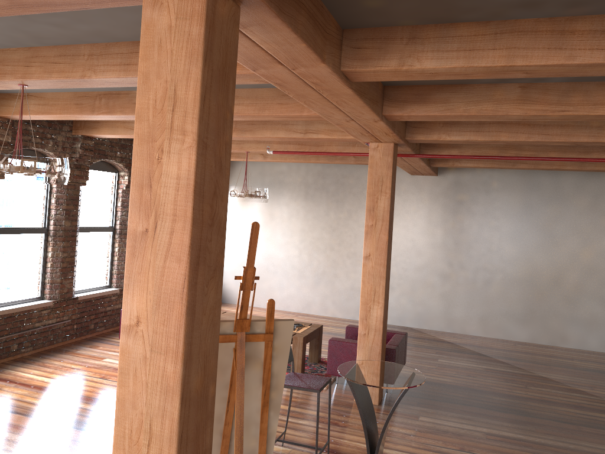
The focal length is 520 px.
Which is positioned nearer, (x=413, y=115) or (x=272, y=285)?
(x=413, y=115)

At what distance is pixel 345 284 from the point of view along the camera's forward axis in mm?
11070

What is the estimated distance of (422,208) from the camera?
10606 mm

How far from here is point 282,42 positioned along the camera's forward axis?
8.95 feet

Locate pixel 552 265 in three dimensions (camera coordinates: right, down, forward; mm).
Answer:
(4680, 1176, 9789)

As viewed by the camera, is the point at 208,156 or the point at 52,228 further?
the point at 52,228

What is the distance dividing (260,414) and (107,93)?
4012 mm

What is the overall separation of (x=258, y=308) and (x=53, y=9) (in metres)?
9.62

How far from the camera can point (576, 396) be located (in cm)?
688

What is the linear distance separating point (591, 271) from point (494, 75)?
7.82m

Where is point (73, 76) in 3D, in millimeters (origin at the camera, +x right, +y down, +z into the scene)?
(-1767, -974, 4040)

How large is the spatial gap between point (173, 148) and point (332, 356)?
519 centimetres

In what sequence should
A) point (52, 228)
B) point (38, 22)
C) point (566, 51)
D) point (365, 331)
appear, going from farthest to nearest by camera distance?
point (52, 228) → point (365, 331) → point (38, 22) → point (566, 51)

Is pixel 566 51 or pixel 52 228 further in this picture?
pixel 52 228

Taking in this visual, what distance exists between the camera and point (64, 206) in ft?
25.3

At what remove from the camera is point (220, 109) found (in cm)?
215

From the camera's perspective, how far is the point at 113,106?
570cm

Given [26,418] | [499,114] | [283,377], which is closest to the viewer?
[283,377]

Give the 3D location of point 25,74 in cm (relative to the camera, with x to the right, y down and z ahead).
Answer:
(-223, -103, 420)

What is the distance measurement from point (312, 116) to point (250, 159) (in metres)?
5.07

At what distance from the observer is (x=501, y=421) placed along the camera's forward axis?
5857 mm

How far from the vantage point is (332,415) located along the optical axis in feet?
18.8

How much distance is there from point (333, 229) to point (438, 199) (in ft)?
7.42
